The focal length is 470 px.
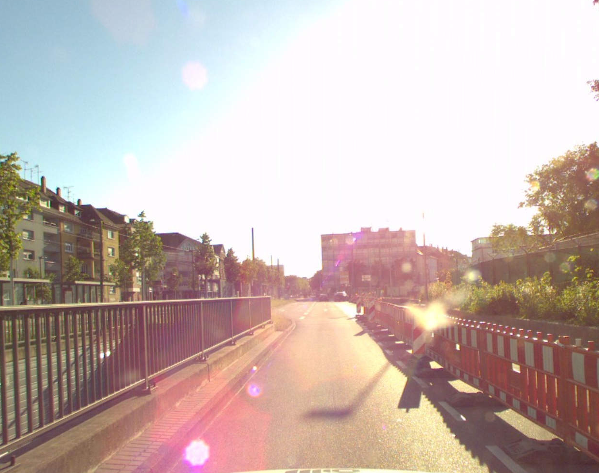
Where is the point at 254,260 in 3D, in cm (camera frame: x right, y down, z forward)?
(-499, 285, 5276)

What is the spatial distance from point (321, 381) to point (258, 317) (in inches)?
256

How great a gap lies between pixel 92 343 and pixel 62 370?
0.55 metres

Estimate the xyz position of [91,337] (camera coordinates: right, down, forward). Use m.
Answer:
(-1.83, 0.89, 4.11)

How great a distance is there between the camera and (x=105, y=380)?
14.3ft

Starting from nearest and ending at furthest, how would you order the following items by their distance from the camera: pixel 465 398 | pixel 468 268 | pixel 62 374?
1. pixel 62 374
2. pixel 465 398
3. pixel 468 268

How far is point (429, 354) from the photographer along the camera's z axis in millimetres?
9698

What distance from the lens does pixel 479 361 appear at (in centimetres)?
640

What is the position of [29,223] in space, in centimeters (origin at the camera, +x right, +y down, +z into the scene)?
(-3757, -144, 6713)

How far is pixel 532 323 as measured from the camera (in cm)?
1093

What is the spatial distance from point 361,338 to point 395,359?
5018 mm

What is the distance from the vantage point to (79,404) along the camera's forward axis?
388cm

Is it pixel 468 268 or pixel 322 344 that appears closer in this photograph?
pixel 322 344

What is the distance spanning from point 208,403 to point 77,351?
223cm

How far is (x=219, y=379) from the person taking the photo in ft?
24.4

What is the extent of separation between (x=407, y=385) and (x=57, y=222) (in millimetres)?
77556

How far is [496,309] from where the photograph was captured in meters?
13.6

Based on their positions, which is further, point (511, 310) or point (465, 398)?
point (511, 310)

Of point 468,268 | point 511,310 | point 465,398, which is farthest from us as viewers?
point 468,268

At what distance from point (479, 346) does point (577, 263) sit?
423 inches

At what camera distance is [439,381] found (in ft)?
25.6

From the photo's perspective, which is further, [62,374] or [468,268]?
[468,268]

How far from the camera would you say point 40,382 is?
336 centimetres
